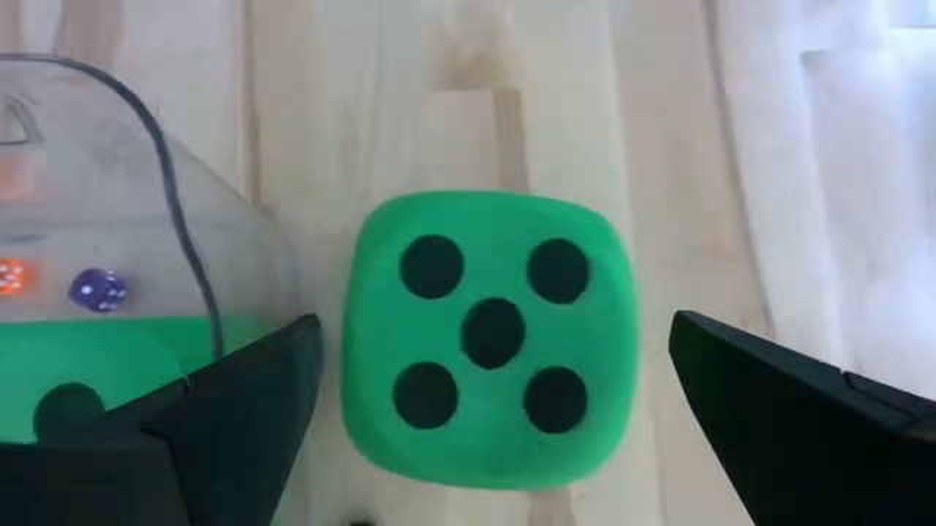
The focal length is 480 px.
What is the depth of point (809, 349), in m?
0.20
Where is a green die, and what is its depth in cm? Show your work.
Pixel: (492, 313)
Endpoints: (490, 193), (490, 487)
Size in pixels = 487 - 193 = 294 px
Actual size ≈ 7.6 cm
Depth = focal length × actual size / size in pixels = 480 × 7.6 / 294 = 12.4 cm
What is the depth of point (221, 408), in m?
0.07
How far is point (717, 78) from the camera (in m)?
0.22
